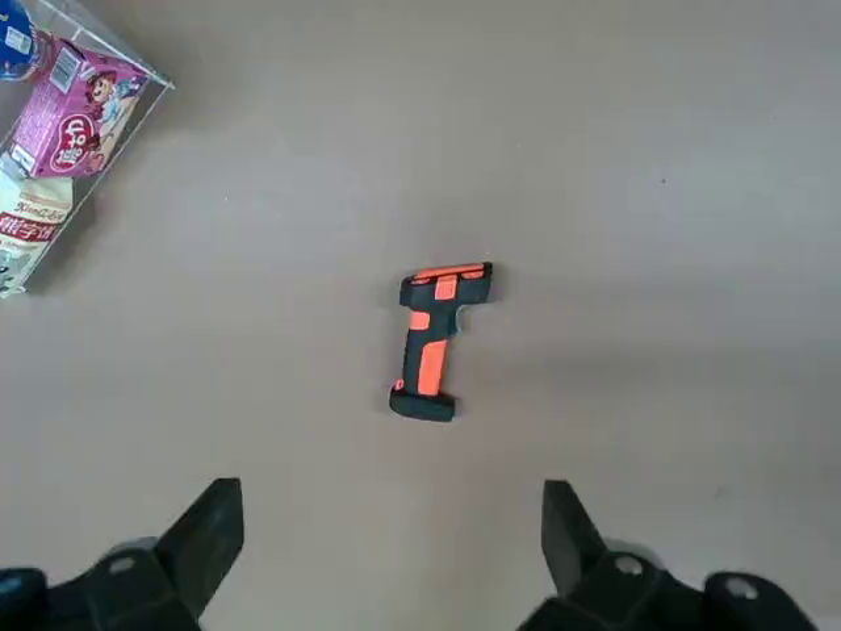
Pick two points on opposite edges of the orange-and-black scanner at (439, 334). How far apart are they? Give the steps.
Actual size ≈ 18.4 cm
Opposite edges: (429, 420), (448, 267)
Apparent size = √((448 − 429)² + (420 − 267)²) = 154 px
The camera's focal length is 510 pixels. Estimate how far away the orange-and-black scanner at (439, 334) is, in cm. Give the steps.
Depth = focal length × actual size / apparent size = 510 × 18.4 / 154 = 60.9 cm
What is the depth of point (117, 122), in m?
0.555
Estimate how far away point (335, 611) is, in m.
0.684
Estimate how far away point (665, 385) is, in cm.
62.4
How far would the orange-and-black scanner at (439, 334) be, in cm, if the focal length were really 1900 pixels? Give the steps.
Depth = focal length × actual size / apparent size = 1900 × 18.4 / 154 = 227.0 cm
